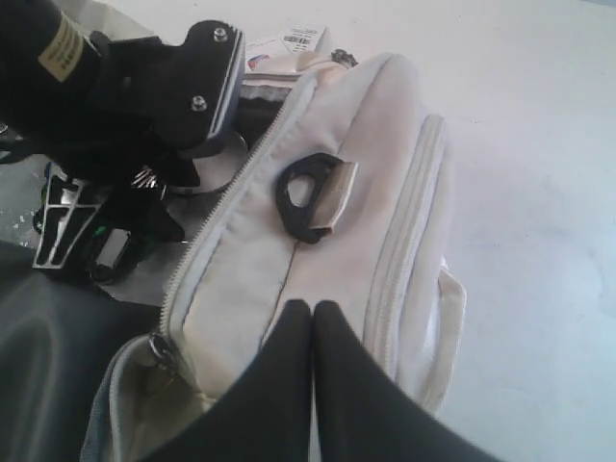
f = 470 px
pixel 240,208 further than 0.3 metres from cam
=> No.
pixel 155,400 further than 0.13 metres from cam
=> Yes.
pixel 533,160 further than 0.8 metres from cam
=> No.
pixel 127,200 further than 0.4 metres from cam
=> No.
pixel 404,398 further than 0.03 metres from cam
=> Yes.
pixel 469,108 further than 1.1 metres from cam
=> No.
